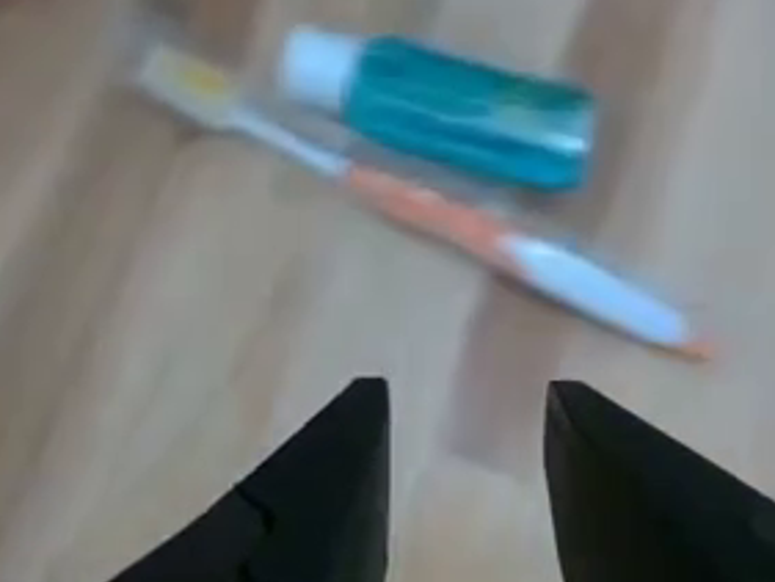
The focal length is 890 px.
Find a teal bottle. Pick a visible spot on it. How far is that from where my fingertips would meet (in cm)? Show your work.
Where the fingertips would meet: at (472, 416), depth ~ 10.9 cm
Teal bottle: at (497, 122), depth ~ 25.5 cm
Forward = object depth - fingertip depth = 25.5 - 10.9 = 14.6 cm
Right of the fingertips ~ 2.1 cm
Down from the fingertips ~ -5.9 cm
Straight-line distance = sqrt(forward**2 + right**2 + down**2) = sqrt(14.6**2 + 2.1**2 + (-5.9)**2) = 15.9 cm
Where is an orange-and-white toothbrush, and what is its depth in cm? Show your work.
Pixel: (177, 78)
Opposite edges: (139, 59), (710, 354)
Span in pixels = sqrt((710 - 139)**2 + (354 - 59)**2) = 643 px
Physical span ~ 19.2 cm
Distance = focal length * physical span / span in pixels = 890 * 19.2 / 643 = 26.6 cm
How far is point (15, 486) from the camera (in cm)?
23.6
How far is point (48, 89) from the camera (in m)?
0.266
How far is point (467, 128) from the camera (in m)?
0.255
